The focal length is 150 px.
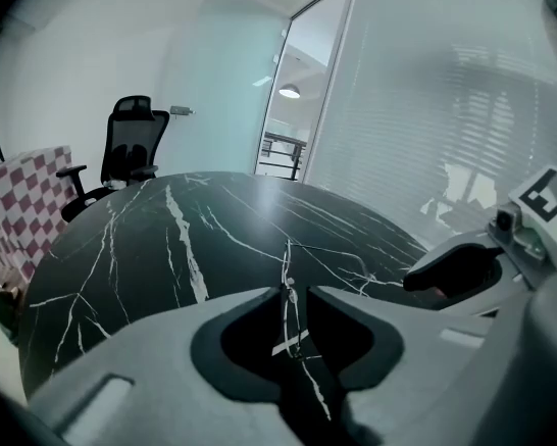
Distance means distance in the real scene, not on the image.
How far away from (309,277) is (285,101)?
341.8cm

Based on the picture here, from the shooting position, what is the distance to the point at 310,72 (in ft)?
7.138

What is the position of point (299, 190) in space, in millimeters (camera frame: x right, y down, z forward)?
(74, -118, 543)

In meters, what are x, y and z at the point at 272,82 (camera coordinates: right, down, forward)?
(-0.096, -1.430, 1.241)

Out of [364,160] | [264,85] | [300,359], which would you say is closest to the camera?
[300,359]

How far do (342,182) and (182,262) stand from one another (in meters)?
0.705

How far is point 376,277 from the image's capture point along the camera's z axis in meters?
0.207

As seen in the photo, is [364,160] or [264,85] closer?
[364,160]

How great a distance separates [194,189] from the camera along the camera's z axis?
37.1cm

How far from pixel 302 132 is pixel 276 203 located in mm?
2848

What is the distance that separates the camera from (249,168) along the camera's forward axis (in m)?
1.654

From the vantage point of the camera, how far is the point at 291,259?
0.712 ft

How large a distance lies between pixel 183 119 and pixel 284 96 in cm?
237.2

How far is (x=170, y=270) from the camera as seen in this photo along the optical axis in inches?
6.17

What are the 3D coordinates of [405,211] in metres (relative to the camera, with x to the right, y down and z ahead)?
(0.457, -0.037, 0.452)

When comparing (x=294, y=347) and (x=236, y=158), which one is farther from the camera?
(x=236, y=158)

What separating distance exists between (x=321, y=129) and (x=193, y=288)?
0.903 m

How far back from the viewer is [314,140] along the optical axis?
2.632ft

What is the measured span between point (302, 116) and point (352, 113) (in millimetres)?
2631

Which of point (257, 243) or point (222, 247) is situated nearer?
point (222, 247)

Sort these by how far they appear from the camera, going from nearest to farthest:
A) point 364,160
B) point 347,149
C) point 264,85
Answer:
1. point 364,160
2. point 347,149
3. point 264,85

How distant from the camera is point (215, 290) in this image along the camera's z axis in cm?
15.1

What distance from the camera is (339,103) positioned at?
24.77 inches
